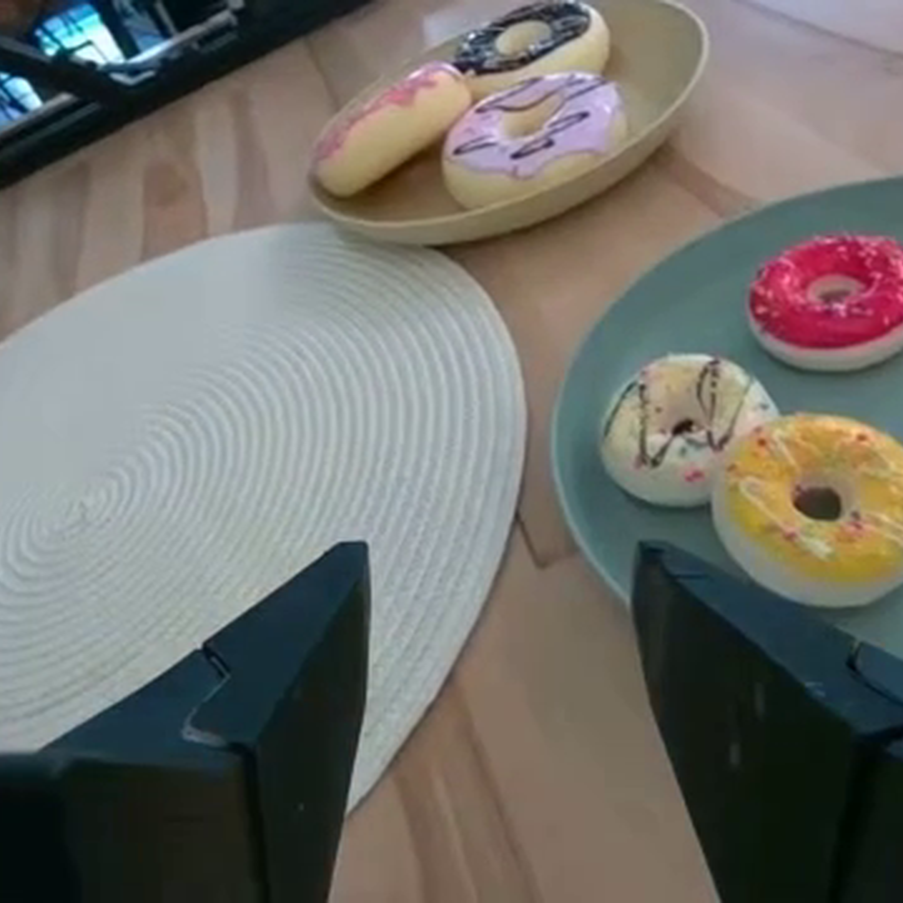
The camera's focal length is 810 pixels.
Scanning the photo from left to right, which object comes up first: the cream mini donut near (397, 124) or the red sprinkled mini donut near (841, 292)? the cream mini donut
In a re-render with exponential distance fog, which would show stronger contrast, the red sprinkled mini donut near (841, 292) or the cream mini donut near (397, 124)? the red sprinkled mini donut
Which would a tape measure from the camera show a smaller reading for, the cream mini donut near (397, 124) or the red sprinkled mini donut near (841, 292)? the red sprinkled mini donut
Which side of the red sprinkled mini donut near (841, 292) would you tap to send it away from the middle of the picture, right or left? left
